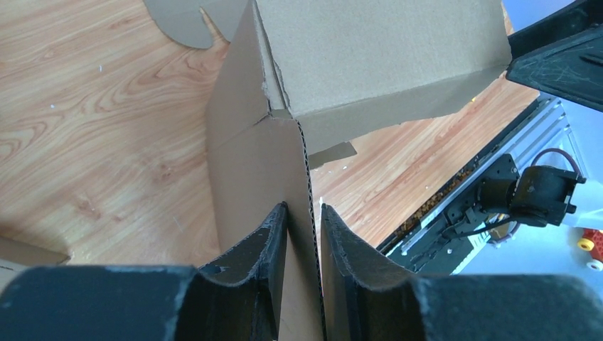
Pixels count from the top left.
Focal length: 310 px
[INFO] the spot at pixel [545, 116] z-depth: 65.8 centimetres
[INFO] viewer distance to the spot at pixel [260, 30]: 15.1 centimetres
[INFO] farther of the spot at pixel [311, 108] and the spot at pixel [444, 136]: the spot at pixel [444, 136]
